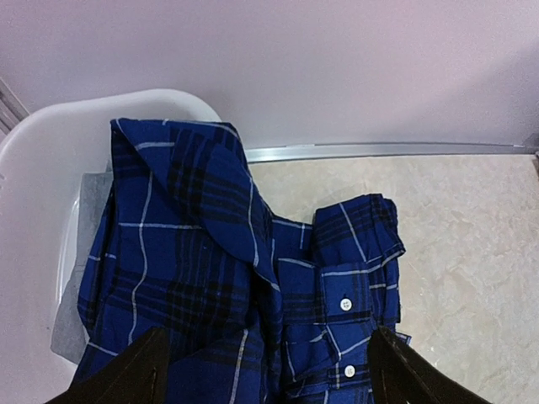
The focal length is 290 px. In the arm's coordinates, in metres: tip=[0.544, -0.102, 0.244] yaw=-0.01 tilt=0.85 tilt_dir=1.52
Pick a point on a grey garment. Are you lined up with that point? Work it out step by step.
Grey garment: at (70, 337)
Going straight down, the gripper lands at: (260, 332)
Offset right in the picture ~ -0.215 m
Offset up in the picture ~ -0.035 m
Picture right, in the arm's axes = (cos(yaw), sin(yaw)) = (cos(-0.01), sin(-0.01)) = (1.000, -0.010)
Picture up, in the arm's axes = (-sin(yaw), cos(yaw)) = (0.010, 1.000)
Move = offset right * picture right + offset up * picture up = -0.215 * (1.000, -0.010) + (-0.035) * (0.010, 1.000) = (-0.215, -0.033) m
New position = tip + move = (0.544, -0.102) + (-0.215, -0.033) = (0.329, -0.135) m
Length of the move = sqrt((-0.215)**2 + (-0.033)**2) = 0.218 m
Lined up (within 0.02 m)? 0.218 >= 0.02, so no
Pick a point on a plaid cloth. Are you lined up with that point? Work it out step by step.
Plaid cloth: at (246, 285)
Going straight down, the gripper lands at: (260, 332)
Offset right in the picture ~ -0.010 m
Offset up in the picture ~ 0.034 m
Picture right, in the arm's axes = (cos(yaw), sin(yaw)) = (cos(-0.01), sin(-0.01)) = (1.000, -0.010)
Picture up, in the arm's axes = (-sin(yaw), cos(yaw)) = (0.010, 1.000)
Move = offset right * picture right + offset up * picture up = -0.010 * (1.000, -0.010) + 0.034 * (0.010, 1.000) = (-0.010, 0.034) m
New position = tip + move = (0.544, -0.102) + (-0.010, 0.034) = (0.534, -0.068) m
Length of the move = sqrt((-0.010)**2 + 0.034**2) = 0.035 m
Lined up (within 0.02 m)? 0.035 >= 0.02, so no
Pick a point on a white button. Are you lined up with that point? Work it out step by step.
White button: at (345, 303)
Going straight down, the gripper lands at: (260, 332)
Offset right in the picture ~ 0.090 m
Offset up in the picture ~ 0.024 m
Picture right, in the arm's axes = (cos(yaw), sin(yaw)) = (cos(-0.01), sin(-0.01)) = (1.000, -0.010)
Picture up, in the arm's axes = (-sin(yaw), cos(yaw)) = (0.010, 1.000)
Move = offset right * picture right + offset up * picture up = 0.090 * (1.000, -0.010) + 0.024 * (0.010, 1.000) = (0.090, 0.023) m
New position = tip + move = (0.544, -0.102) + (0.090, 0.023) = (0.634, -0.079) m
Length of the move = sqrt(0.090**2 + 0.023**2) = 0.093 m
Lined up (within 0.02 m)? 0.093 >= 0.02, so no
